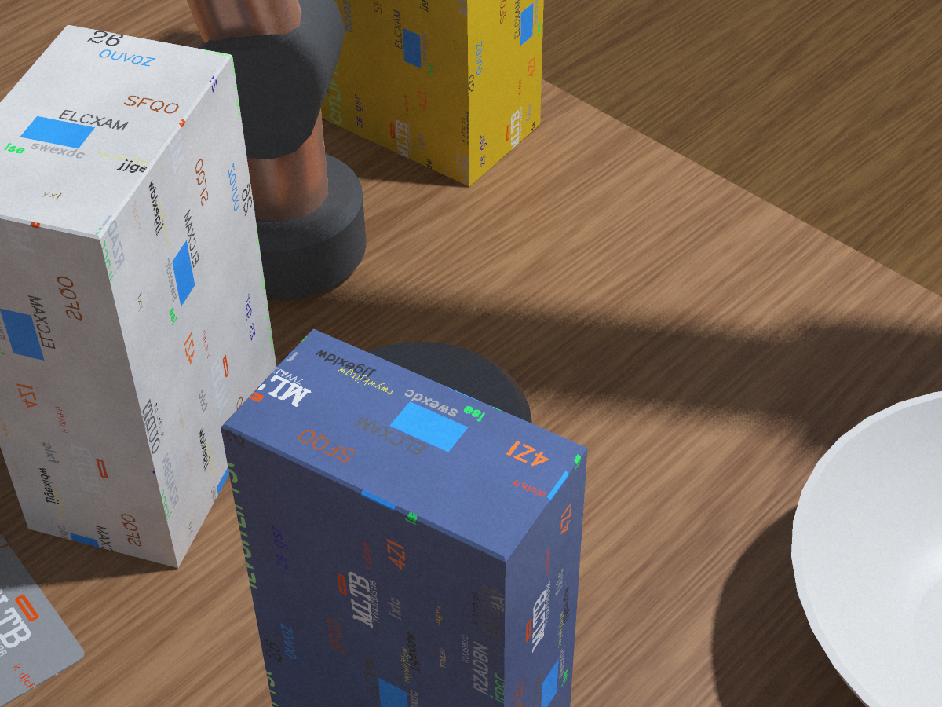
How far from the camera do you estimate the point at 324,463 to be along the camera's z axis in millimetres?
373

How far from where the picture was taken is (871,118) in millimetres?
1946

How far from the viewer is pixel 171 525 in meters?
0.56

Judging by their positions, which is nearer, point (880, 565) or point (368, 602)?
point (368, 602)

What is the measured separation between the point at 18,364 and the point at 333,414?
0.565 feet

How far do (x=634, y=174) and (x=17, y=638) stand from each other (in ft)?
1.14

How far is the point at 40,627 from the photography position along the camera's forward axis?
21.78 inches

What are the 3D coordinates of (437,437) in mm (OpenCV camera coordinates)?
(-8, 20, 378)

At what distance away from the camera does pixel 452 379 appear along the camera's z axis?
58.9 centimetres

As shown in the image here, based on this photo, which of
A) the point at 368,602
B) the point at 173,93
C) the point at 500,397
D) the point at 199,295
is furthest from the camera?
the point at 500,397

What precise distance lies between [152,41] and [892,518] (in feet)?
1.01

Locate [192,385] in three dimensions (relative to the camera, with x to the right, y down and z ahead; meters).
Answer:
(-0.097, 0.011, 0.547)

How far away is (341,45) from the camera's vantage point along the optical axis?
0.64 m

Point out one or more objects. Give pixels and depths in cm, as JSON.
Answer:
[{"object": "box", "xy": [125, 289], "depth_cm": 48.0}]

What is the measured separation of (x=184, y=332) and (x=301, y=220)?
134 millimetres

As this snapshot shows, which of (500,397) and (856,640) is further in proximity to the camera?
(500,397)

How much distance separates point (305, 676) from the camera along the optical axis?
44.8 centimetres

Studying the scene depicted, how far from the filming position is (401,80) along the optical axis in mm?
705
